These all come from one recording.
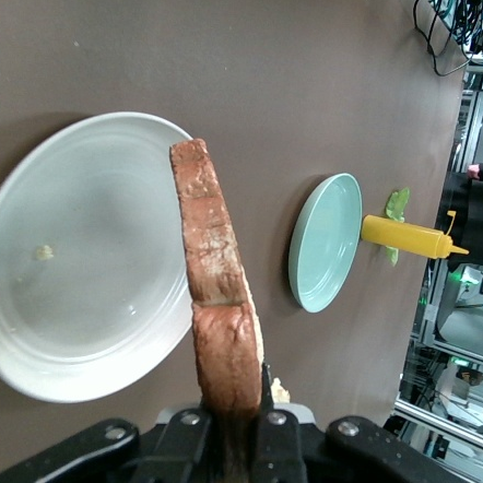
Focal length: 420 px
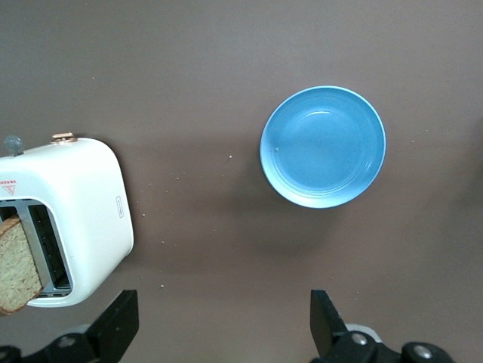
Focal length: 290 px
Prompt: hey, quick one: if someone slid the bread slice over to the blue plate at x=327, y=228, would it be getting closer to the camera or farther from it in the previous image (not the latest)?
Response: Farther

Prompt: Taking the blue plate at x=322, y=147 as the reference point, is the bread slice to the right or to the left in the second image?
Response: Left

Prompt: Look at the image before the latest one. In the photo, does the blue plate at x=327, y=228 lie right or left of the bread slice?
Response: Right

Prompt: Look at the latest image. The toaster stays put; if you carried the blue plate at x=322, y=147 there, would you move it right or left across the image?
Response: Left

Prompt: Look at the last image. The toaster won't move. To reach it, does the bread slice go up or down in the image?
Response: Up

